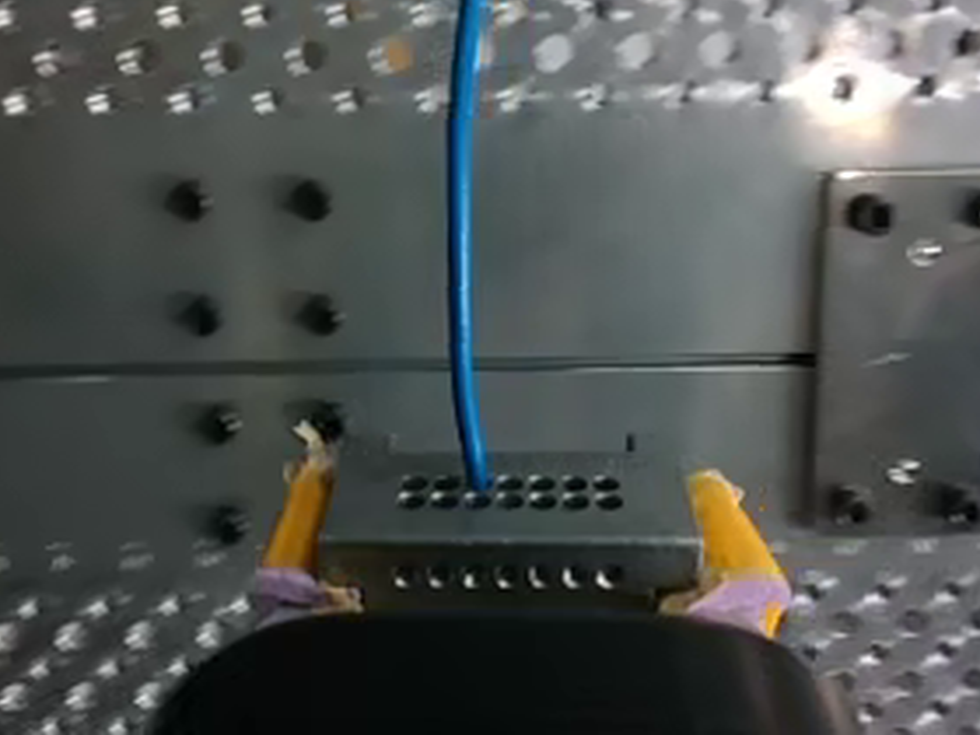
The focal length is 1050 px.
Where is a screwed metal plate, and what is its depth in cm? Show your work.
Location: (918, 341)
Edges: (905, 533), (927, 174)
Span in the image = sqrt((927 - 905)^2 + (533 - 174)^2) = 360 px
Real span ≈ 9.8 cm
Distance from the camera = focal length * real span / span in the image = 1050 * 9.8 / 360 = 28.6 cm
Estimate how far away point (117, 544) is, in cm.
29.3
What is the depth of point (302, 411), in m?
0.281
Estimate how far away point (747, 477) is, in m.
0.290
